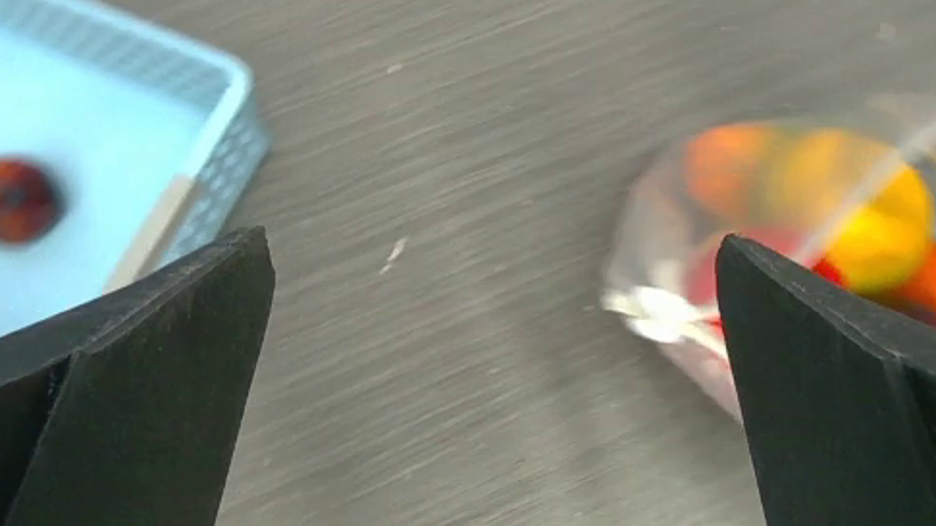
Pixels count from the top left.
how far left or right do the fingers have to go to be in line with the red fruit at (x=8, y=197)
No need to be exact.
left 0.27 meters

With 0.08 meters more along my pointing direction, would I still be short of the red fruit at (x=8, y=197)? (yes/no)
yes

